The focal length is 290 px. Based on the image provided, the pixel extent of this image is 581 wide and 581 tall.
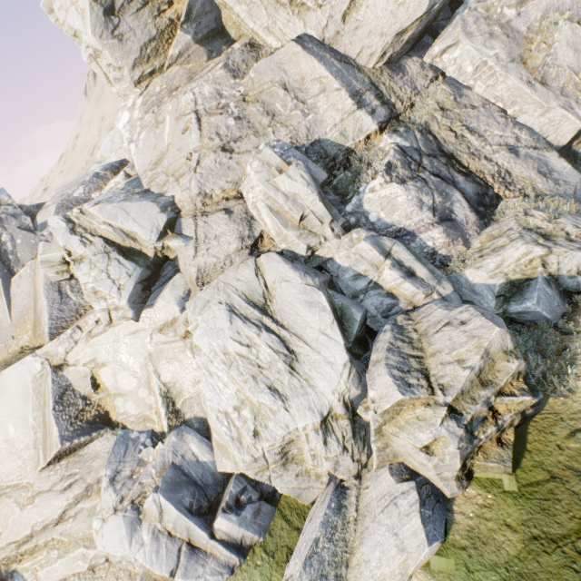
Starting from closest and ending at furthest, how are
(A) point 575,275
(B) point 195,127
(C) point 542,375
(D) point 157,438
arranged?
(C) point 542,375 → (A) point 575,275 → (D) point 157,438 → (B) point 195,127

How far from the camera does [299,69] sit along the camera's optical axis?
11258mm

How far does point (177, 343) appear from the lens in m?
10.0

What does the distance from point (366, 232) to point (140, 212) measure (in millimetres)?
8273

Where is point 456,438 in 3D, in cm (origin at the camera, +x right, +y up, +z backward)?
(295, -264, -517)

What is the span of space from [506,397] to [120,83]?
20.2 meters

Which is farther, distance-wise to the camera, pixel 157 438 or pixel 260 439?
pixel 157 438

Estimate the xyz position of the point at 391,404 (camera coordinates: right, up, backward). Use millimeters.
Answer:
(1982, -2231, -5688)

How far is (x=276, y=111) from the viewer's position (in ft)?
37.8

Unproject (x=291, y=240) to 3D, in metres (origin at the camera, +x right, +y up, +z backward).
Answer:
(0.04, 1.62, -9.31)

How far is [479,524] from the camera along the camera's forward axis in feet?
17.5

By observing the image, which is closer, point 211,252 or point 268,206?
point 268,206

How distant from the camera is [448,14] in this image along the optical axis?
38.9ft

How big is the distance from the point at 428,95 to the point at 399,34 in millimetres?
2459

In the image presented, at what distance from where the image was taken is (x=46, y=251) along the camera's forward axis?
1146cm

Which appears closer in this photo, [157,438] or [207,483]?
[207,483]

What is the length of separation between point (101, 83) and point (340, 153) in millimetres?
56988

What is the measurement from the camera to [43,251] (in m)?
11.6

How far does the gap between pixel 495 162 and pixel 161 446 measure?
14.6 metres

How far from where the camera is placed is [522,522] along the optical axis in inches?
198

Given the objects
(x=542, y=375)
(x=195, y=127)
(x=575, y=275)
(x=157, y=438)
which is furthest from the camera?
(x=195, y=127)

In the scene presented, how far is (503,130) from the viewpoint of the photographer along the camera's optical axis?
10.7 metres

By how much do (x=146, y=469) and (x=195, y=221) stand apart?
8.11 metres
